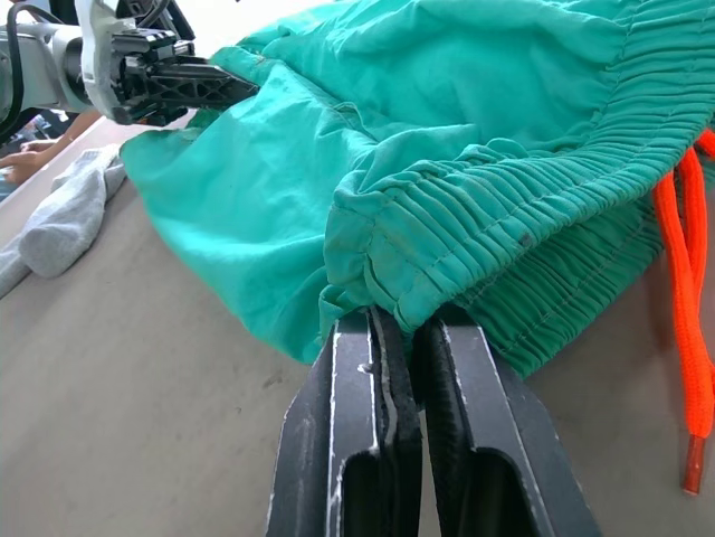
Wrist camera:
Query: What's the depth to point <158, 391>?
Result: 19 centimeters.
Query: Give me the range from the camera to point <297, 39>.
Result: 24 centimeters.
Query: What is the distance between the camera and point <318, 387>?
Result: 7 centimeters.
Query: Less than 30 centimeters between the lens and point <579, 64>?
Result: Yes.
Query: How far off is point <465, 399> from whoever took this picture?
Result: 6 centimeters.
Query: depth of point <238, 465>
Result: 15 centimeters.
